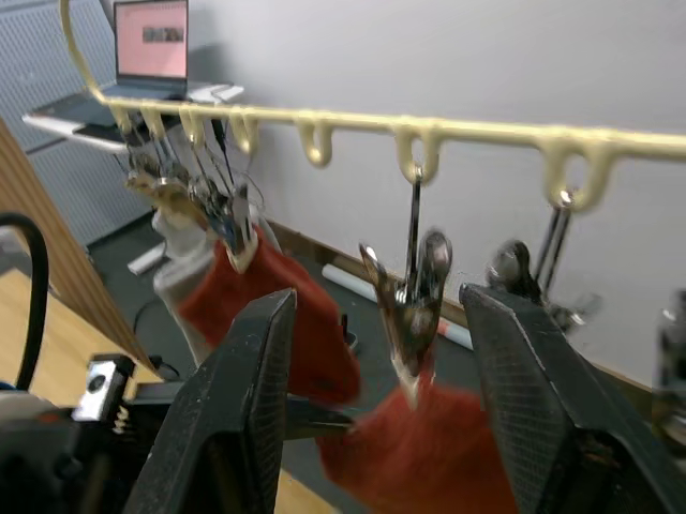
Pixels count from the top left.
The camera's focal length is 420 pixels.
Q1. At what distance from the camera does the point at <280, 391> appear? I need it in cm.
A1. 7.8

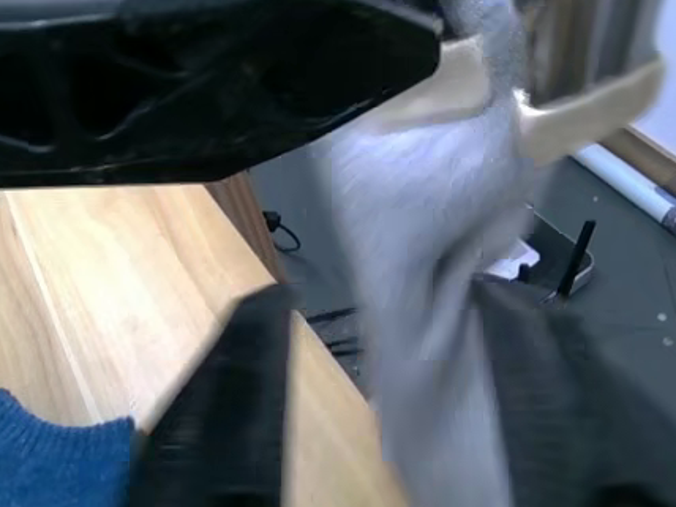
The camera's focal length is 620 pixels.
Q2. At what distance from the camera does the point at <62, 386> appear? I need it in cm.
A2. 29.0

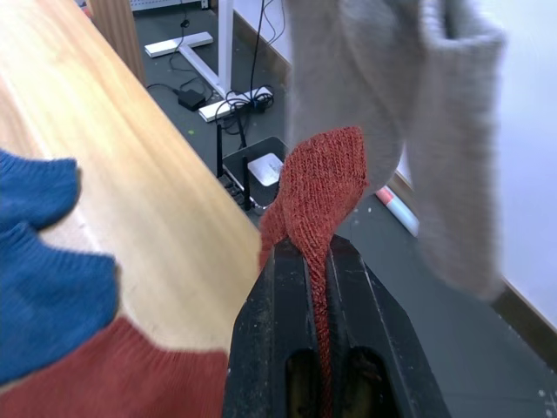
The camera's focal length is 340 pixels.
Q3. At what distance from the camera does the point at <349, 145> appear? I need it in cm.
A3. 10.0

